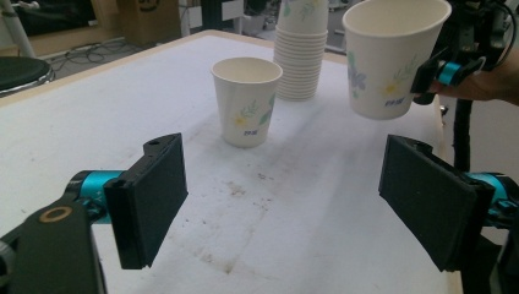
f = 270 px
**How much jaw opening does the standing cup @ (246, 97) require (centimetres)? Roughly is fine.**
I'd estimate 6cm.

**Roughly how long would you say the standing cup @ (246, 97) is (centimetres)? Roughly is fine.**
I make the standing cup @ (246, 97) about 10cm.

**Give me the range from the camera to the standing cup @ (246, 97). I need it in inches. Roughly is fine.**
Depth: 10in.

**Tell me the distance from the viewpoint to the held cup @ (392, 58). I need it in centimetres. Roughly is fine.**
Looks like 19cm.

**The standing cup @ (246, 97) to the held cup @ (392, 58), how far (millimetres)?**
I'd say 125mm.

